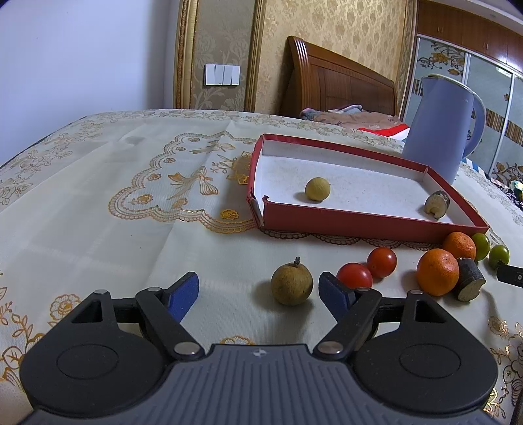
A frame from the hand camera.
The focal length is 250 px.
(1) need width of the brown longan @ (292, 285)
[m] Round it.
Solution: approximately 0.03 m
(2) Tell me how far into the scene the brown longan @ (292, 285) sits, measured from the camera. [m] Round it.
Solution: approximately 0.15 m
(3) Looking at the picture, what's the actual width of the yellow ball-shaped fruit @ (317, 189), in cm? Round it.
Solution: approximately 3 cm
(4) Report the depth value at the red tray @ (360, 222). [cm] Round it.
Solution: approximately 21 cm
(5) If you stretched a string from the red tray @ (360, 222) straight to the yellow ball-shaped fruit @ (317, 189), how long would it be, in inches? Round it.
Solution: approximately 3 in
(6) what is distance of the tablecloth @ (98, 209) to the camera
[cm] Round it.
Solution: approximately 22 cm
